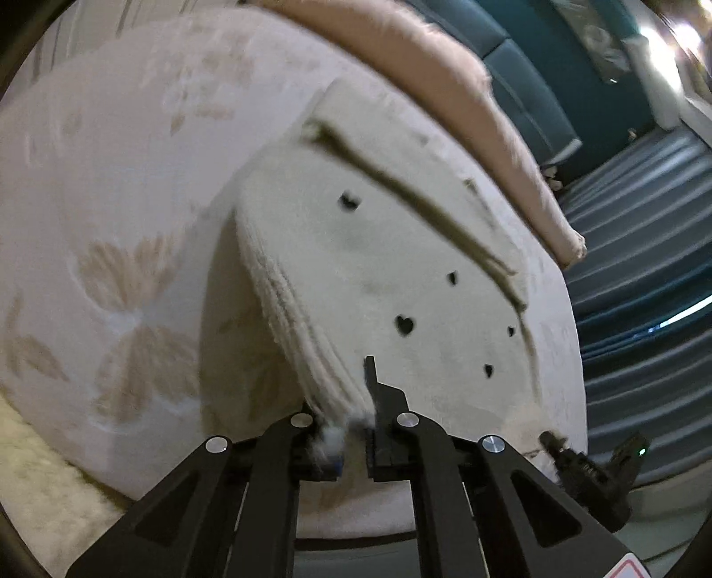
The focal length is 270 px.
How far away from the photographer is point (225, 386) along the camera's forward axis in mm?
145

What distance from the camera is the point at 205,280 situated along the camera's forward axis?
15.9cm

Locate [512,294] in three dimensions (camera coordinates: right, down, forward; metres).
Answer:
(0.281, -0.007, 0.445)

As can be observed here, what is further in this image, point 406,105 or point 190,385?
point 406,105

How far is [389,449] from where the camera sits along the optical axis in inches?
2.89

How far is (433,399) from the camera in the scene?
238 mm

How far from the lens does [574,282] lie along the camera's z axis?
4.795ft

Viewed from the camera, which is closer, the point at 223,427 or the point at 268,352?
the point at 223,427

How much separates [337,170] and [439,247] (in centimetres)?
16.4

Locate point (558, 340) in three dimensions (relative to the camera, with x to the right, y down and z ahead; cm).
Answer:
(61.5, 12.8, 67.4)

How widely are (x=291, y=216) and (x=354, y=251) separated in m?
0.066

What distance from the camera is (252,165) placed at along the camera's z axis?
0.216 meters

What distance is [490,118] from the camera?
0.650 metres

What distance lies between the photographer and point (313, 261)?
0.210 m

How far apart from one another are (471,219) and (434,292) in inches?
7.99

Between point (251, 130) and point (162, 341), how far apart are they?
221 mm

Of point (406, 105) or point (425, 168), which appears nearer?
point (425, 168)

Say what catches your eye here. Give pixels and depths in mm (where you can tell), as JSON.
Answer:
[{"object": "bed", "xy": [111, 200]}, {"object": "pink duvet", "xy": [445, 80], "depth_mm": 584}, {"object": "teal headboard", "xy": [525, 85]}]
